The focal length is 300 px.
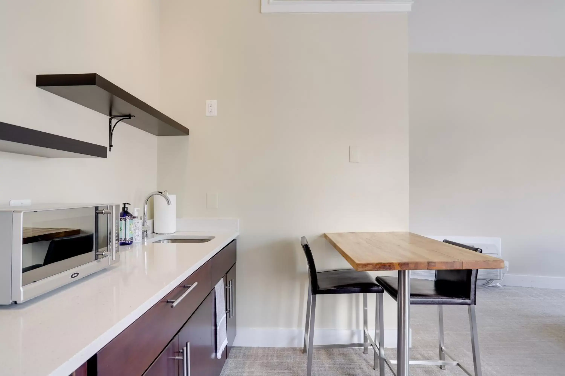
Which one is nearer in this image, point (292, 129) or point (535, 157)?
point (292, 129)

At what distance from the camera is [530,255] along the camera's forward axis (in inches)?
140

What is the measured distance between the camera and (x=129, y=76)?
179 cm

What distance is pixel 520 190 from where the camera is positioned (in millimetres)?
3547

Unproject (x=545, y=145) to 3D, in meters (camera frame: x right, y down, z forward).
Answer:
(3.14, -0.50, 3.53)

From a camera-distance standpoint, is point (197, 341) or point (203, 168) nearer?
point (197, 341)

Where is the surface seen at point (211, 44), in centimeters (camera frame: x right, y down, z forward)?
(-54, -108, 222)

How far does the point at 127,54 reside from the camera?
1768 millimetres

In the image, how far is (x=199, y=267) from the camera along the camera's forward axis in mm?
1294

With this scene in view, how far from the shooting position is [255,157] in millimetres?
2197

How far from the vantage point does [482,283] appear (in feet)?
11.9

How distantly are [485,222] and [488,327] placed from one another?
1490 mm

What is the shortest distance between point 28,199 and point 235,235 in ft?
3.87

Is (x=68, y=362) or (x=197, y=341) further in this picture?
(x=197, y=341)

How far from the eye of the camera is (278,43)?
2.21 meters

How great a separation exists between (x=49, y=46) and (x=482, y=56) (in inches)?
167

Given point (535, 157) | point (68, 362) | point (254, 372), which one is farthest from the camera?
point (535, 157)

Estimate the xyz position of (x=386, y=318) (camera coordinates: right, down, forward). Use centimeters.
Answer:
(76, 95, 216)

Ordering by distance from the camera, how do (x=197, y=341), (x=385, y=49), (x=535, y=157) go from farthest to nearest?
(x=535, y=157) > (x=385, y=49) > (x=197, y=341)

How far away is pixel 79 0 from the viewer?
1.35 metres

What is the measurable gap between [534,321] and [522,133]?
2165mm

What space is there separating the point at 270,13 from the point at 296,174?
1.22m

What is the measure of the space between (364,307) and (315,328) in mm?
401
